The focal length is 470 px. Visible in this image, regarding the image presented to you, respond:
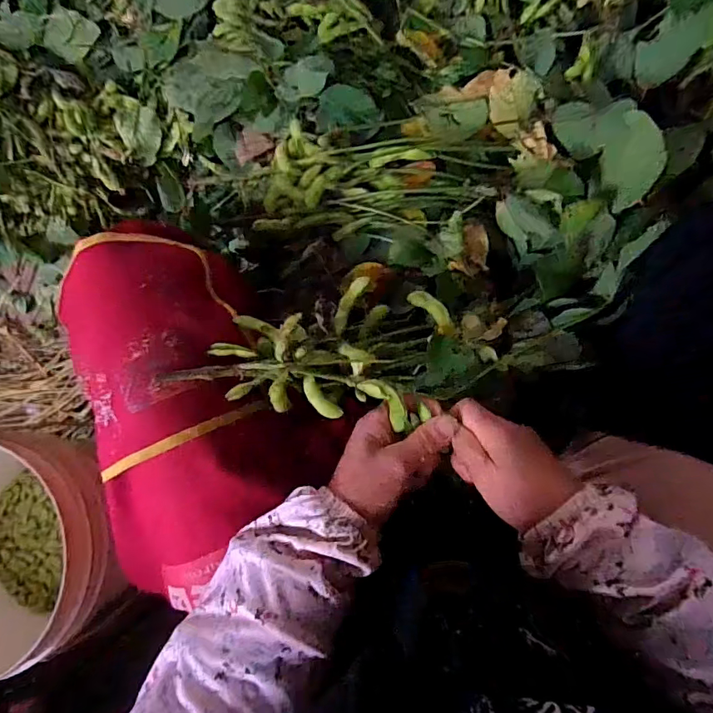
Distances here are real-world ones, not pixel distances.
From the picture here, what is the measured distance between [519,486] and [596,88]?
0.486 meters

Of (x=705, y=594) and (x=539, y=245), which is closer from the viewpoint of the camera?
(x=705, y=594)

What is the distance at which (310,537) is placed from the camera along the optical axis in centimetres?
30.0

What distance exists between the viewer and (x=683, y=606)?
9.57 inches

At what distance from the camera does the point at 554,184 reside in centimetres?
44.1

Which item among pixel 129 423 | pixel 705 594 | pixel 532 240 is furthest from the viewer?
pixel 532 240

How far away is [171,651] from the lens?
0.290 metres

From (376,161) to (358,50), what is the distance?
6.34 inches

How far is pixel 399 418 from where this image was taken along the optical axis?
342 millimetres

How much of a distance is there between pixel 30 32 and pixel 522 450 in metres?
0.735

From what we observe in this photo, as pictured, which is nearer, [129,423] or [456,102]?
[129,423]

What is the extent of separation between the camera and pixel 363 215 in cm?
45.8

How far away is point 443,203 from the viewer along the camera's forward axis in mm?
458

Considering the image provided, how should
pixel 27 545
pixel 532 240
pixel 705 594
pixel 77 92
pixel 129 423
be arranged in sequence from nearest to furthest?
pixel 705 594 < pixel 129 423 < pixel 532 240 < pixel 77 92 < pixel 27 545

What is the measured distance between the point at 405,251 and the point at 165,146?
36.9cm

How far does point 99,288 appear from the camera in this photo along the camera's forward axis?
1.126 ft

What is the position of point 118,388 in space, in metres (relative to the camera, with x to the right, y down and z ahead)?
(-0.171, 0.023, 0.337)

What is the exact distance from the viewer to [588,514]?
265 mm

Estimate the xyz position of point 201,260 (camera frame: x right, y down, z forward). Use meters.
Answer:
(-0.127, -0.078, 0.384)

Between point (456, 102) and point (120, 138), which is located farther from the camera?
point (120, 138)

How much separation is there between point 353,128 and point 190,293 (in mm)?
262

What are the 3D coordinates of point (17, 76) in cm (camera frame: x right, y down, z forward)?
(-40.6, -33.5, 56.2)

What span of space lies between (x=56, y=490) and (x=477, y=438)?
1.533 feet
